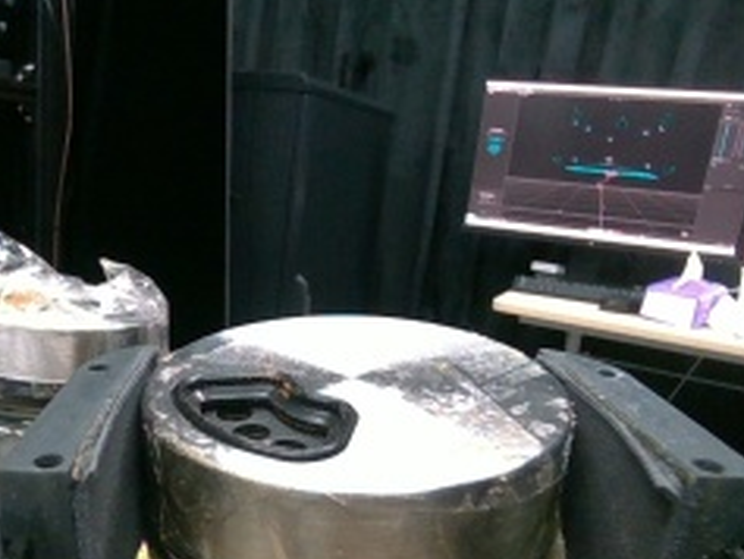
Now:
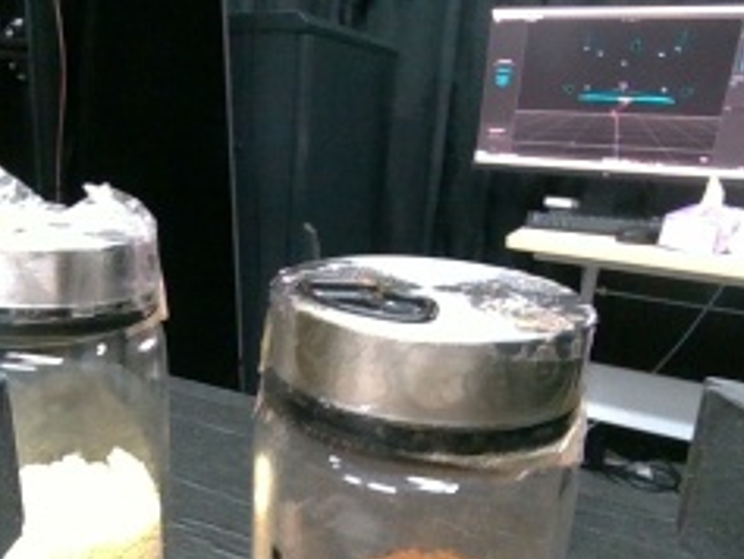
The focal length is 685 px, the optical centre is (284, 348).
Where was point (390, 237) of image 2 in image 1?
[380, 292]
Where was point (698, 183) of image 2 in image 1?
[679, 257]
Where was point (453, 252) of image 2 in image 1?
[441, 311]
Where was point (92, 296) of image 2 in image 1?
hidden
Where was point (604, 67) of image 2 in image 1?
[591, 141]
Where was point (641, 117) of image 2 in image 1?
[626, 191]
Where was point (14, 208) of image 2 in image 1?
[38, 286]
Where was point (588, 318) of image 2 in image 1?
[561, 426]
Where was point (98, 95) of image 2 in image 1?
[102, 141]
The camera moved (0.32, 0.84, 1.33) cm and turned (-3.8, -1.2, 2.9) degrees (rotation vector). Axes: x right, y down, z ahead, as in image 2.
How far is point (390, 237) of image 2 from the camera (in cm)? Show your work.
Same point in image 1: (380, 292)
Lens distortion: small
Corrected for the turn = (380, 292) rotated by (3.8, 1.2, -2.9) degrees = (391, 240)
Shift in y = 240 − 237 = 3 px, too small to triangulate
Estimated depth ≈ 212.3 cm
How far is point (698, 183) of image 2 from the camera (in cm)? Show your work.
Same point in image 1: (679, 257)
Lens distortion: small
Corrected for the turn = (679, 257) rotated by (3.8, 1.2, -2.9) degrees = (697, 188)
Shift in y = 188 − 183 = 5 px, too small to triangulate
Estimated depth ≈ 153.8 cm
